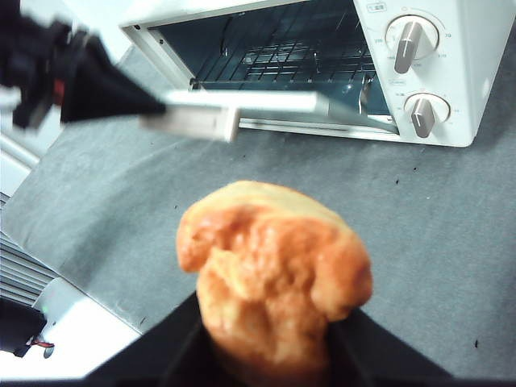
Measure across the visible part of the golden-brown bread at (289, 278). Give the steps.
Real span ≈ 4.2 cm
Edge pixels: (201, 315), (365, 248)
Span in pixels = √((365 − 201)² + (315 − 248)²) = 177 px
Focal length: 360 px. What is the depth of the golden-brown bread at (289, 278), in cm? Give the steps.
Distance = focal length × real span / span in pixels = 360 × 4.2 / 177 = 8.5 cm
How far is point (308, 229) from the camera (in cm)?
8.3
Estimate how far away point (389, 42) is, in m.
0.270
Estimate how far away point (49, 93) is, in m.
0.314
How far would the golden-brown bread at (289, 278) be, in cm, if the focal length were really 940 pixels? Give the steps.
Distance = focal length × real span / span in pixels = 940 × 4.2 / 177 = 22.3 cm
